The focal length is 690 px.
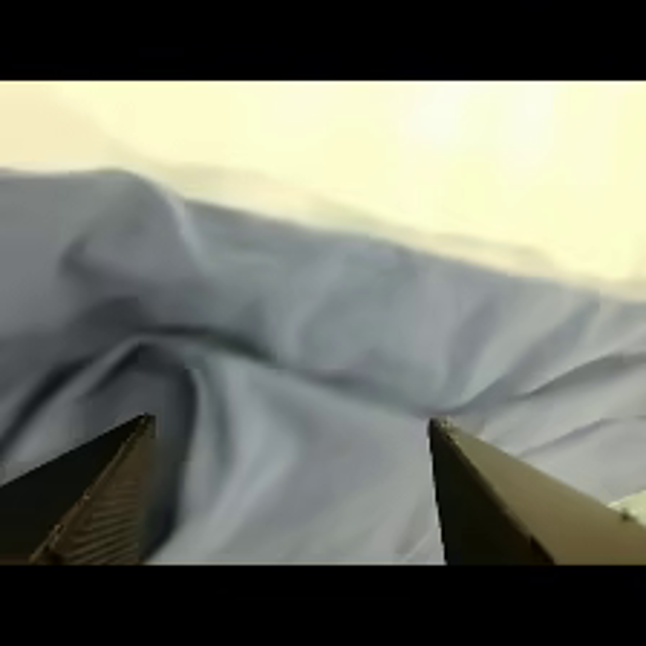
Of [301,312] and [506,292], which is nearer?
[301,312]

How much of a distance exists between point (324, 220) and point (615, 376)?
0.970ft

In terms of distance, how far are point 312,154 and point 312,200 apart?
0.01 metres

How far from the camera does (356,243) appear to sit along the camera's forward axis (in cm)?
25.9

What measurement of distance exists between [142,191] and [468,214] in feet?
0.54

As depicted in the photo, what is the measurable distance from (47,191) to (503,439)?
29.2cm

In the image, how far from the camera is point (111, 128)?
18.2cm

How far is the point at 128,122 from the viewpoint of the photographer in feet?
0.61

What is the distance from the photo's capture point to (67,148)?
175mm

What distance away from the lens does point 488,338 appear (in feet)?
1.13

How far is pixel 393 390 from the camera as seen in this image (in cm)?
30.5

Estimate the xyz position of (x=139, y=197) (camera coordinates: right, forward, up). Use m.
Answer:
(-0.045, 0.193, 0.038)

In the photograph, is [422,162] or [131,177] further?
[422,162]

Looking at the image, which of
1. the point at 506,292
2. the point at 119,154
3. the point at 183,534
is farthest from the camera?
the point at 506,292

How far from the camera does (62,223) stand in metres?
0.18

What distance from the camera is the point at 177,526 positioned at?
0.793ft

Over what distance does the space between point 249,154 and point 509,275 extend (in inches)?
6.89

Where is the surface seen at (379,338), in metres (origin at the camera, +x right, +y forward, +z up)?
(0.032, 0.287, -0.002)

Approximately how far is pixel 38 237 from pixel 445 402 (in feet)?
0.71

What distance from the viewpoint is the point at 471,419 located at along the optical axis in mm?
357

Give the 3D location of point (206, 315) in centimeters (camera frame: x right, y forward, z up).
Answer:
(-3.1, 22.6, 0.6)

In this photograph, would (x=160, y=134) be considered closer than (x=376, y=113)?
Yes

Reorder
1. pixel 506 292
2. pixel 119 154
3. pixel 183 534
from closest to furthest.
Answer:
pixel 119 154, pixel 183 534, pixel 506 292
